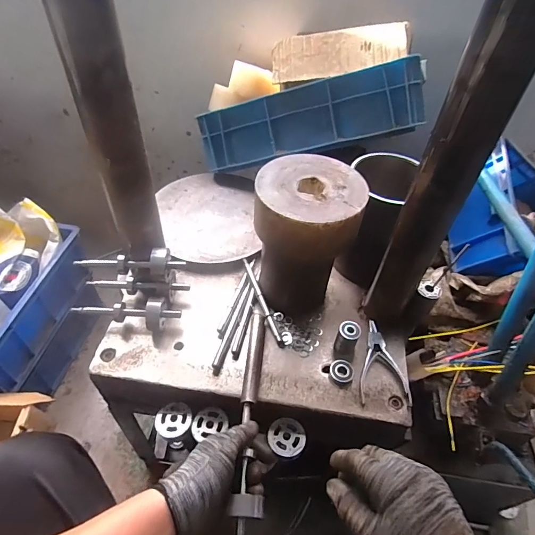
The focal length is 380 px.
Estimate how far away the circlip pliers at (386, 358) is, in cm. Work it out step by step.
Opposite edges: (370, 320), (410, 405)
Physical span across the line of sight ≈ 14.1 cm
Span in the image = √((410 - 370)² + (405 - 320)²) = 94 px
Depth = focal length × physical span / span in the image = 380 × 14.1 / 94 = 57.0 cm
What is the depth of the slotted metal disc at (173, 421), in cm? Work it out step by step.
Opposite edges: (154, 421), (192, 421)
Physical span across the line of sight ≈ 5.5 cm
Span in the image = 192 - 154 = 38 px
Depth = focal length × physical span / span in the image = 380 × 5.5 / 38 = 55.0 cm
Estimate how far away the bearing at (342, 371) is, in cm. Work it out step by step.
Opposite edges: (340, 359), (340, 386)
Physical span across the line of sight ≈ 4.0 cm
Span in the image = 386 - 359 = 27 px
Depth = focal length × physical span / span in the image = 380 × 4.0 / 27 = 56.3 cm
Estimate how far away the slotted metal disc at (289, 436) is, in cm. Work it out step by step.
Opposite edges: (286, 417), (286, 459)
Physical span across the line of sight ≈ 6.0 cm
Span in the image = 459 - 417 = 42 px
Depth = focal length × physical span / span in the image = 380 × 6.0 / 42 = 54.3 cm
